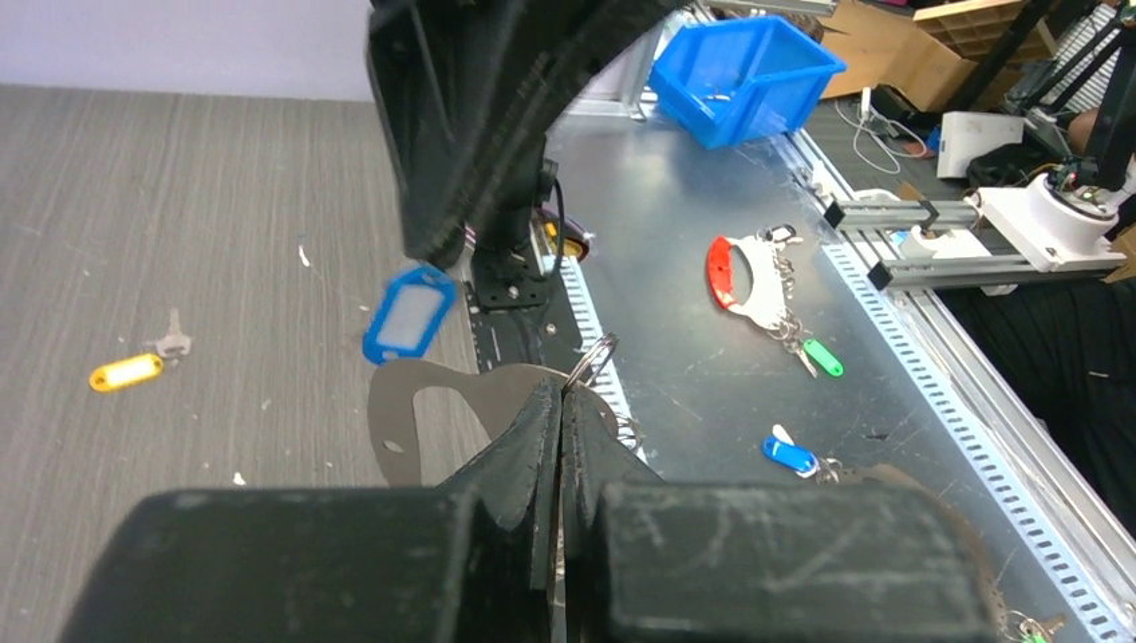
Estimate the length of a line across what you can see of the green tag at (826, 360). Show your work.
Physical size ≈ 4.9 cm
Endpoints: (806, 340), (840, 374)
Size in the image = √((840 - 806)² + (374 - 340)²) = 48 px
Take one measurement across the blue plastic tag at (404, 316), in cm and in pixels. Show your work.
Physical size ≈ 2.0 cm
Endpoints: (380, 304), (437, 332)
Size in the image = √((437 - 380)² + (332 - 304)²) = 64 px
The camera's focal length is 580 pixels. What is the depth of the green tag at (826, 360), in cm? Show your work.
Distance = focal length × physical size / size in the image = 580 × 4.9 / 48 = 59.2 cm
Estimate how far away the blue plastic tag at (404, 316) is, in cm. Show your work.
Distance = focal length × physical size / size in the image = 580 × 2.0 / 64 = 18.1 cm
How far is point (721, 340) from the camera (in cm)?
60.9
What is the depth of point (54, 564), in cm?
37.0
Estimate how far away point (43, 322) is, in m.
0.472
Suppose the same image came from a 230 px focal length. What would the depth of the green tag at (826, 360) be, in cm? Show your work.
Distance = focal length × physical size / size in the image = 230 × 4.9 / 48 = 23.5 cm
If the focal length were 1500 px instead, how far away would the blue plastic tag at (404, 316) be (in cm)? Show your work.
Distance = focal length × physical size / size in the image = 1500 × 2.0 / 64 = 46.9 cm
